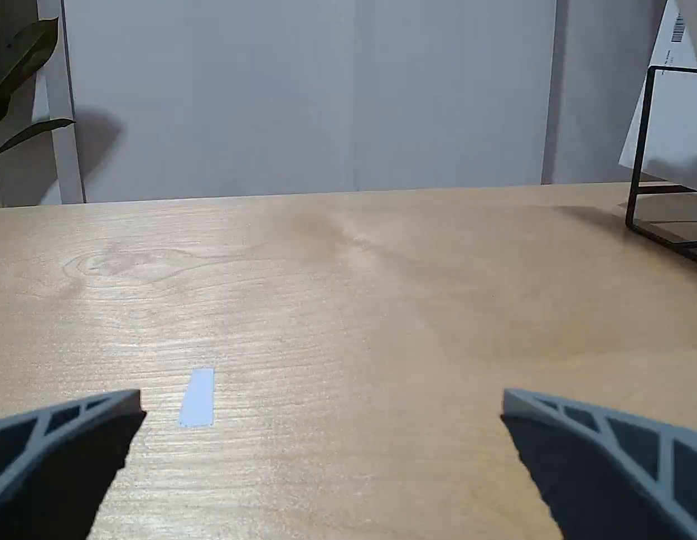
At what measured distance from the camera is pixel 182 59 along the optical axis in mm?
1409

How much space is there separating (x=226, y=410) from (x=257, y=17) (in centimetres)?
139.8

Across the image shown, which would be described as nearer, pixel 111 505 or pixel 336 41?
pixel 111 505

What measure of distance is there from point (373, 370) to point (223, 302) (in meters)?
0.114

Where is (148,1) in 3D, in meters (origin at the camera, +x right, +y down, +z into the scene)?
(-0.526, -0.705, 1.341)

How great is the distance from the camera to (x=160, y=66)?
4.607ft

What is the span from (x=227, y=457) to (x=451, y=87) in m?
1.329

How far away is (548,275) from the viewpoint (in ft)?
1.224

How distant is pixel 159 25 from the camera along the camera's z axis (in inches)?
53.79

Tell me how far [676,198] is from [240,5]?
1.214 m

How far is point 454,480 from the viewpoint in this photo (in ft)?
0.644

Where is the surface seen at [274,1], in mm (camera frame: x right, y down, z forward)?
(-197, -720, 1396)

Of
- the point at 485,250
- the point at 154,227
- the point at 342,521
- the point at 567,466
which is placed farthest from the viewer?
the point at 154,227

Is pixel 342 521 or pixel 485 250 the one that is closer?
pixel 342 521

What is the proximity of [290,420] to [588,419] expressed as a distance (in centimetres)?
15.5

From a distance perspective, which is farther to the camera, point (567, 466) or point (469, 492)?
point (469, 492)

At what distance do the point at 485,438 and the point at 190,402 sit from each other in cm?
12.7

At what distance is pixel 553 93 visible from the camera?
1.641 meters

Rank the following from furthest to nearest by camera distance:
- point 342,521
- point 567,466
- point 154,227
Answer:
point 154,227 > point 342,521 > point 567,466

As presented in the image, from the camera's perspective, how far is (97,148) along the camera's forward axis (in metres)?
1.452

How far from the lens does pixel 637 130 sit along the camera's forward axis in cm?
49.0

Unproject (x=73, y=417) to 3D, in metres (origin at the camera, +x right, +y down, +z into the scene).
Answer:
(-0.048, 0.026, 0.092)

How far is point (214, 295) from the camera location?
342mm
